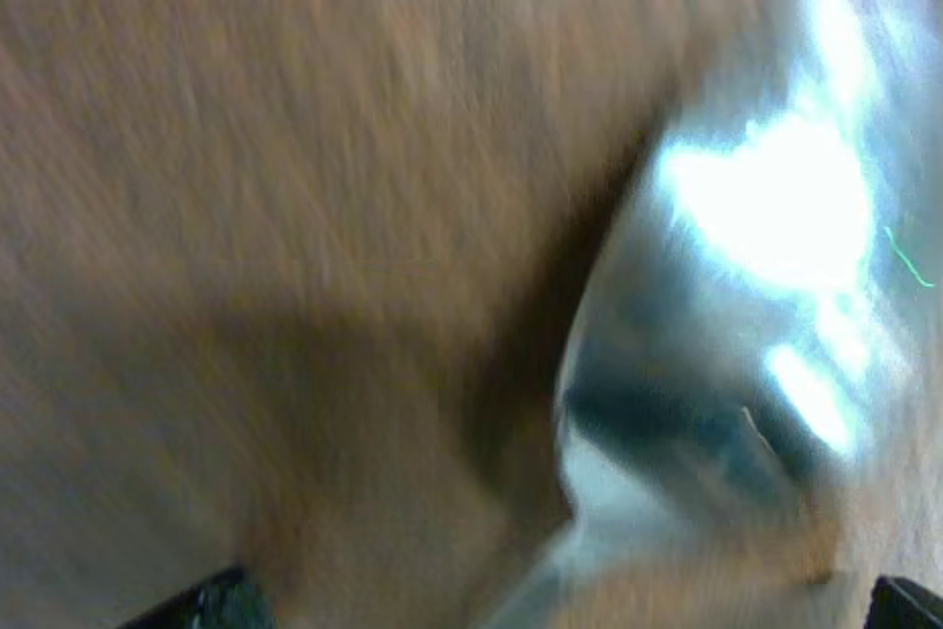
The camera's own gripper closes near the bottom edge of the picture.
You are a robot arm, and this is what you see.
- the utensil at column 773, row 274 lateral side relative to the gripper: right
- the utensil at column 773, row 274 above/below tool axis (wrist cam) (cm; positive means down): -5
